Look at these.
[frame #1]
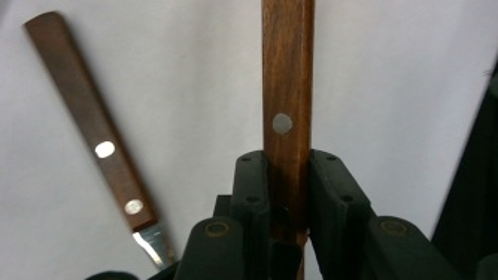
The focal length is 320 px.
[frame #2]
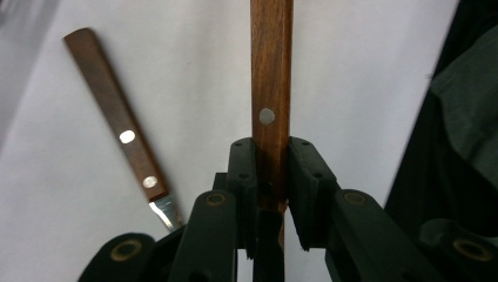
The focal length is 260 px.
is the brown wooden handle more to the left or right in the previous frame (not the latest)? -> Left.
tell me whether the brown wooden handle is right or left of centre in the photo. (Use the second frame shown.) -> Left.
